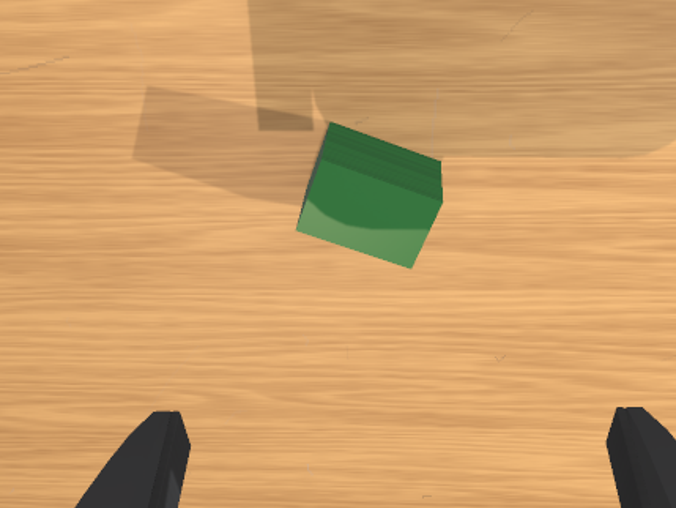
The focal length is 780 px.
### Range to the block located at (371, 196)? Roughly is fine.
18 cm

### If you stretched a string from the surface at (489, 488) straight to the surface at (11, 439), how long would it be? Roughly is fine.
16 cm

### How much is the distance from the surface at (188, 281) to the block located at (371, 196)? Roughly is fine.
7 cm

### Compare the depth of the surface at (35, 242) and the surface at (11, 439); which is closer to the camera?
The surface at (35, 242)

